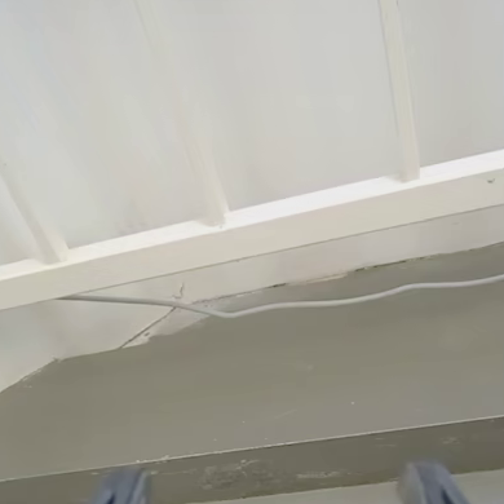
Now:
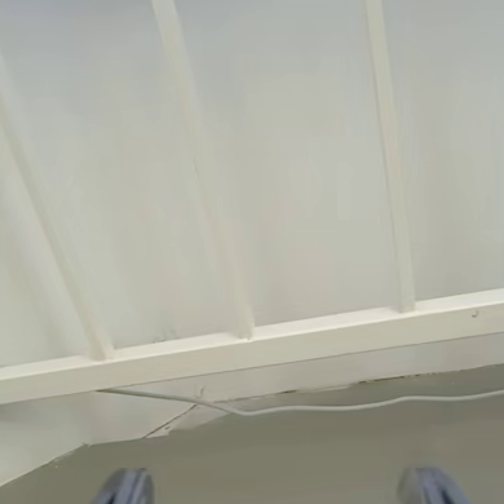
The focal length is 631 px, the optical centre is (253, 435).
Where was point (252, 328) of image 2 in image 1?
[226, 214]
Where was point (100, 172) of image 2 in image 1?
[35, 33]
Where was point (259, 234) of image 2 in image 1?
[231, 99]
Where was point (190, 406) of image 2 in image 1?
[169, 309]
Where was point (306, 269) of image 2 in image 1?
[289, 139]
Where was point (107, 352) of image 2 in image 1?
[62, 253]
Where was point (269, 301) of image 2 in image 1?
[249, 181]
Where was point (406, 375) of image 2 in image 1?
[409, 259]
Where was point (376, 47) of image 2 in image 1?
out of view
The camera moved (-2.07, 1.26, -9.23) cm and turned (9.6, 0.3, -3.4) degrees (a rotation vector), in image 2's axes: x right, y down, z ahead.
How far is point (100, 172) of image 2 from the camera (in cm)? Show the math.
Match in image 1: (35, 33)
Lens distortion: too large to triangulate
Depth by eye ~ 91.6 cm
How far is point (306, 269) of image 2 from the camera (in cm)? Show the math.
Match in image 1: (289, 139)
Lens distortion: small
With the camera's turn undone = (289, 139) rotated by (-9.6, -0.3, 3.4) degrees = (297, 262)
Shift in x = 297 - 306 = -9 px, too small to triangulate
Depth by eye ~ 97.9 cm
